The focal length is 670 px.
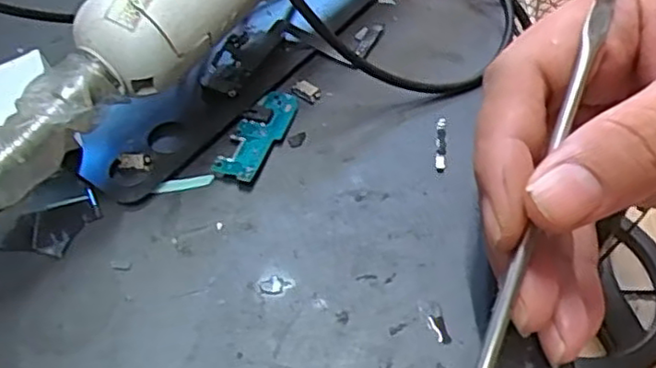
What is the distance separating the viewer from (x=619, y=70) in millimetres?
196

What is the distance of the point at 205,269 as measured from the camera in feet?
0.698

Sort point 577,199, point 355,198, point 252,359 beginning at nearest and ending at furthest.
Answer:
point 577,199 → point 252,359 → point 355,198

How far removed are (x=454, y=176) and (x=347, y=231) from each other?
0.144ft

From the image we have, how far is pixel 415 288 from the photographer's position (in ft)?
0.683

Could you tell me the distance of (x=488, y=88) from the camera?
190 mm

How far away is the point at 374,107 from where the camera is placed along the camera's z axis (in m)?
0.255

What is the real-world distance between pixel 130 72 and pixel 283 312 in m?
0.086

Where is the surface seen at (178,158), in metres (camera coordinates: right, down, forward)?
(-0.053, -0.009, 0.236)

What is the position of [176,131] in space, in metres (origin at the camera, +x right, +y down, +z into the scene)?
(-0.055, -0.019, 0.246)

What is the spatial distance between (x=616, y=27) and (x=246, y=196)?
4.98 inches

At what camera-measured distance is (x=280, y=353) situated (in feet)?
0.641

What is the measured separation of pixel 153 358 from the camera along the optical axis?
7.64 inches

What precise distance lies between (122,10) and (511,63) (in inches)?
4.47

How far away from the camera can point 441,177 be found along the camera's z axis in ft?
0.769

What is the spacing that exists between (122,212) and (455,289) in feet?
0.369

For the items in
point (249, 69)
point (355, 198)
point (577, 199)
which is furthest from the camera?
point (249, 69)

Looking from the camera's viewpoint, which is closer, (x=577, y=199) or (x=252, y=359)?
(x=577, y=199)

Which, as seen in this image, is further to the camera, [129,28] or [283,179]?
[283,179]

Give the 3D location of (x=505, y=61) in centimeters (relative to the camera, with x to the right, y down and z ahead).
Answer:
(5.0, -3.5, 18.9)

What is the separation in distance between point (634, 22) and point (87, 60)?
160 millimetres

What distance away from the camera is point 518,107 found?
0.182 m

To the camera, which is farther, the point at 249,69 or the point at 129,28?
the point at 249,69
